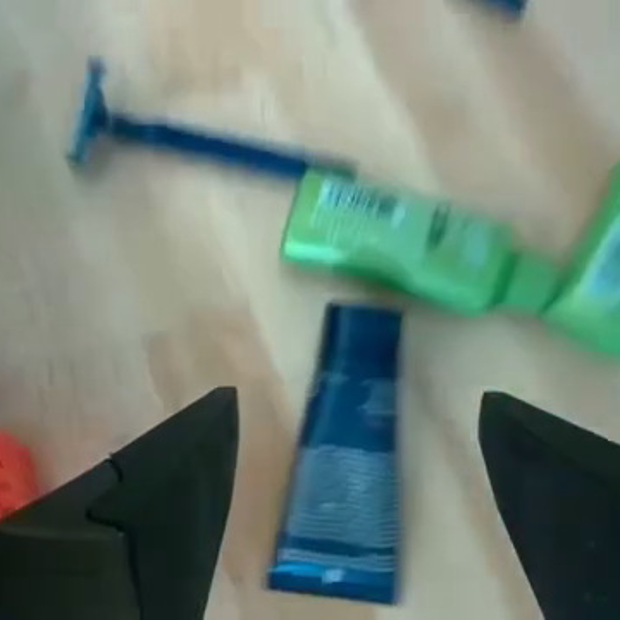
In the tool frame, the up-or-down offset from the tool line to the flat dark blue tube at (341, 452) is 5.0 centimeters down.
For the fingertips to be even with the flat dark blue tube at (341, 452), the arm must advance 6.2 centimeters.
